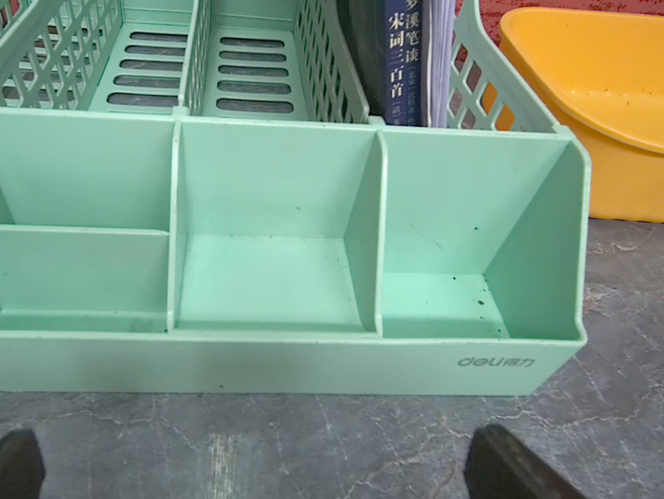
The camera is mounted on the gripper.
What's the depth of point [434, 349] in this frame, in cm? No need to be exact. 19 cm from the camera.
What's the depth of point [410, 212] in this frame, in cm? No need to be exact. Somewhere near 22 cm.
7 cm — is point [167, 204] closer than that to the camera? nope
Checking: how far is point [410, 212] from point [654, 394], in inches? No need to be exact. That's roughly 5 in.
